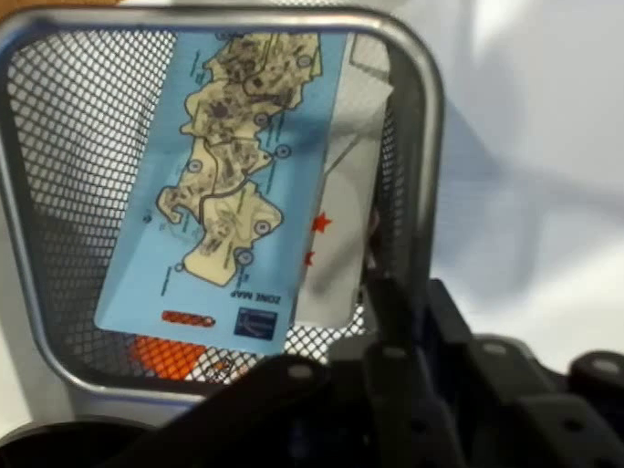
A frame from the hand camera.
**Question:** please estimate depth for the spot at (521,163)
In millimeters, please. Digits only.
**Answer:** 245

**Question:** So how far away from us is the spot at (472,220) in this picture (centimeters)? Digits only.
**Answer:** 25.5

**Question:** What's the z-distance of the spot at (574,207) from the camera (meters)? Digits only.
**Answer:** 0.249

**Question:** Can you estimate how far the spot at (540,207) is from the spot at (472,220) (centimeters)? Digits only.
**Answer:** 2.5

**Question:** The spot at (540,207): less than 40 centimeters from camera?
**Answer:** Yes

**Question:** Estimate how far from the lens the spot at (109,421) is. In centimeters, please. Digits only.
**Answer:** 31.3

